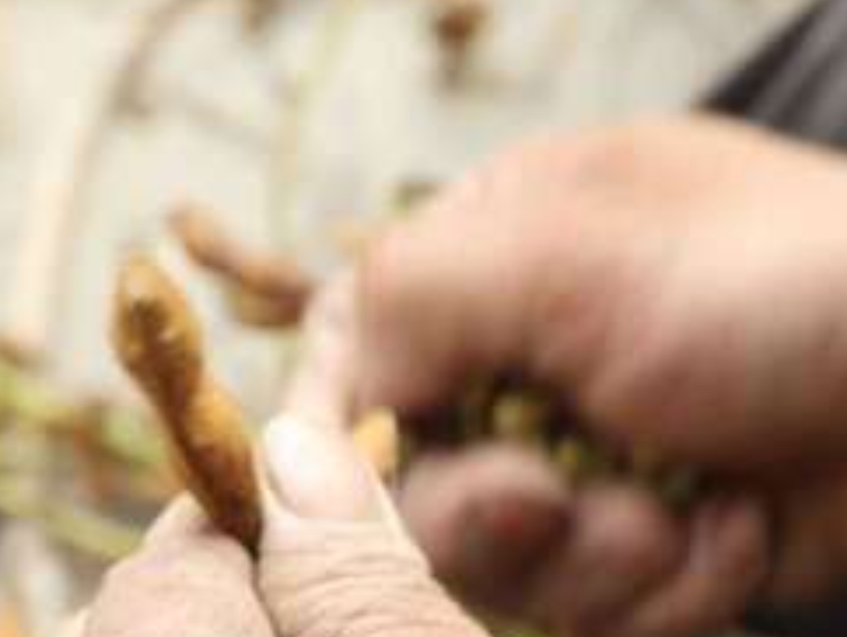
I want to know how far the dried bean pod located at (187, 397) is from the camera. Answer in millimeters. 373
